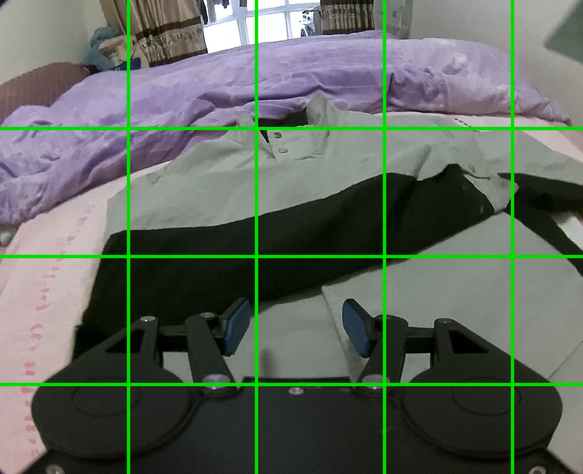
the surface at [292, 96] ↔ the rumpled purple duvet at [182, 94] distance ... 27.9 cm.
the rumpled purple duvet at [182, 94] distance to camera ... 52.2 cm.
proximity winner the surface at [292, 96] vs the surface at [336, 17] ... The surface at [292, 96].
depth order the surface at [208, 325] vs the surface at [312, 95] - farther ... The surface at [312, 95].
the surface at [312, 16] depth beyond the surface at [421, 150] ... 174.0 cm.
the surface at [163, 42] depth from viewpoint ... 149.5 cm.
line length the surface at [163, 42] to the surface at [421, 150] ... 218.4 cm.
